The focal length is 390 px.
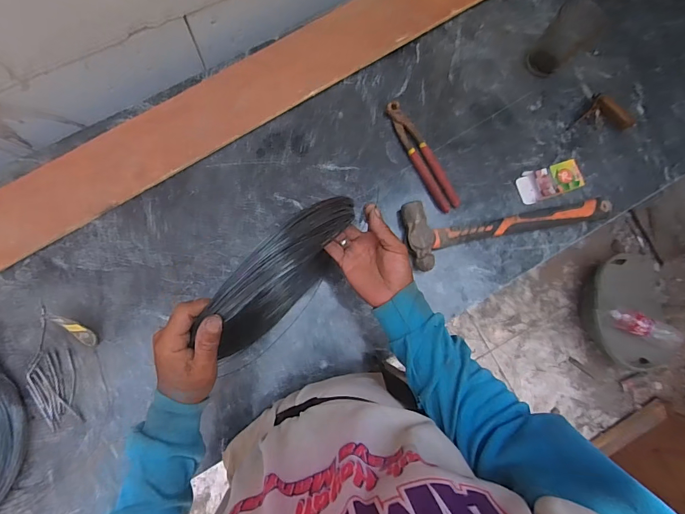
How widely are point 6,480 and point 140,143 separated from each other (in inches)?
21.88

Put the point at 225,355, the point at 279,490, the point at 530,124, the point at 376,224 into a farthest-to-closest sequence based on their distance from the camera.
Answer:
the point at 530,124, the point at 225,355, the point at 376,224, the point at 279,490

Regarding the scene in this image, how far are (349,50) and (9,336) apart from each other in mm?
752

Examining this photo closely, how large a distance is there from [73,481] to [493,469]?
60.5 centimetres

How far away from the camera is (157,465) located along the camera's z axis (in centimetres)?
37.2

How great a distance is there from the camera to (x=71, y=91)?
0.71 meters

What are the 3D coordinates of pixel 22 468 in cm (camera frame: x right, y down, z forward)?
(-48.7, 32.0, 56.8)

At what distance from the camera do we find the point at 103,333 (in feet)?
2.03

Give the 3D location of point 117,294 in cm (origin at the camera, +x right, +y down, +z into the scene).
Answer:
(-37.6, 6.2, 62.9)

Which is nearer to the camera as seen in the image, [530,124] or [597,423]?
[530,124]

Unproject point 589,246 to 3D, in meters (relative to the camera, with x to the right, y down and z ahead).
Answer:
(0.936, -0.041, 1.506)

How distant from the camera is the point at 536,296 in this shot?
1.48 meters

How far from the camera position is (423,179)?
69.1cm

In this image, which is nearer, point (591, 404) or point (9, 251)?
point (9, 251)

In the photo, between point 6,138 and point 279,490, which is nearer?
point 279,490

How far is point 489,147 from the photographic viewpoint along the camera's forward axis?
713mm

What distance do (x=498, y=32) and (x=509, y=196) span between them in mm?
327

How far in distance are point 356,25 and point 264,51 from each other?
175mm

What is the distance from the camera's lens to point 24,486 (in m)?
0.57

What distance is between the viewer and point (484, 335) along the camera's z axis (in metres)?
1.44

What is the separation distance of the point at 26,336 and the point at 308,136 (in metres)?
0.57

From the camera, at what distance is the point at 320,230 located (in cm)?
41.1

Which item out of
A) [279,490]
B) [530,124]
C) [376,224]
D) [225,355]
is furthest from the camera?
[530,124]
